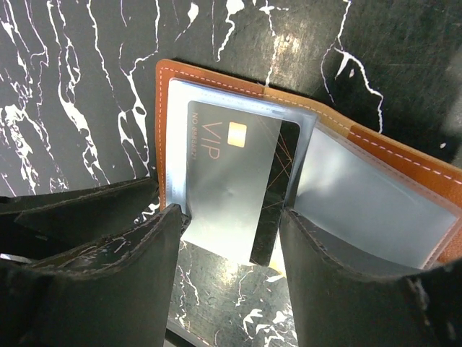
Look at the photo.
the holder seen at (404, 163) lateral side: right
the sleeve seen at (361, 202) left/right of gripper: right
